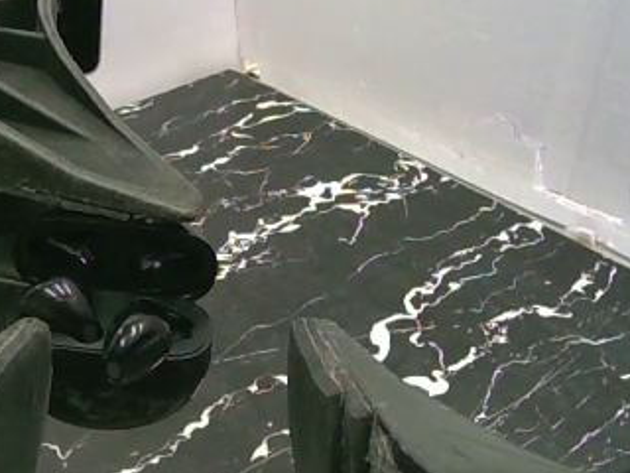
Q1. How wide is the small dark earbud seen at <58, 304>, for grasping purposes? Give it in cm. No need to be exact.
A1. 1 centimeter

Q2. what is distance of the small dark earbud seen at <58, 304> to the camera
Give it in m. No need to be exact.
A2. 0.17 meters

